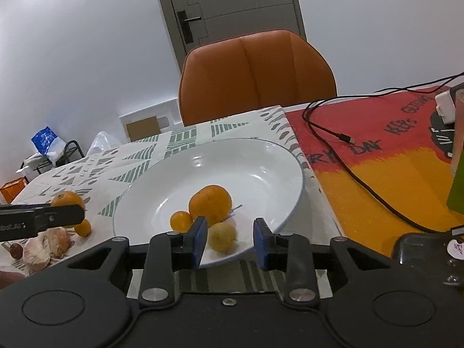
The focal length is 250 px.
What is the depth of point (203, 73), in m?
0.70
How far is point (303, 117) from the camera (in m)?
0.42
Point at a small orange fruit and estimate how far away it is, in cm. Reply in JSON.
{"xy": [211, 202], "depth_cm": 23.3}
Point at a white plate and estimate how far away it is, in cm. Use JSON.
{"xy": [260, 174], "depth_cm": 29.0}
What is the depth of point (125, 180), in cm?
38.2
